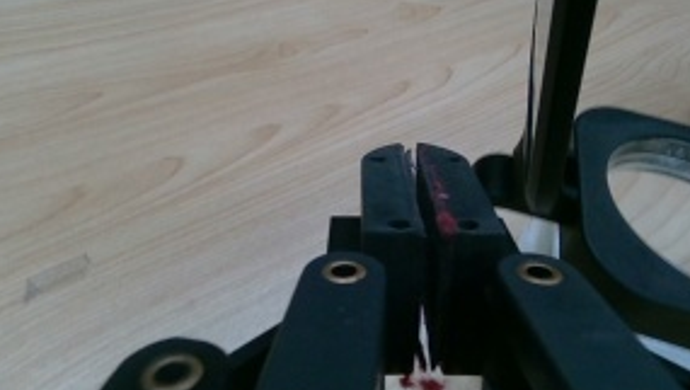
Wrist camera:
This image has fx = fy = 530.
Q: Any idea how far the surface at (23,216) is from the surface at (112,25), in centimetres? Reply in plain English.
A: Measured in 3D, the distance from the surface at (23,216) to the surface at (112,25) is 14.3 centimetres.
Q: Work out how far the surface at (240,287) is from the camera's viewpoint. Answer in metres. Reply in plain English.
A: The surface at (240,287) appears at a camera distance of 0.198 metres.
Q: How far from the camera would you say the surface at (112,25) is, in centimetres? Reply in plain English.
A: The estimated depth of the surface at (112,25) from the camera is 30.2 centimetres.
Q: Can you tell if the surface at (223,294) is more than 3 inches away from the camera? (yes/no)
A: yes
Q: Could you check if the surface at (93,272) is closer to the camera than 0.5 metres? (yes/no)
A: yes
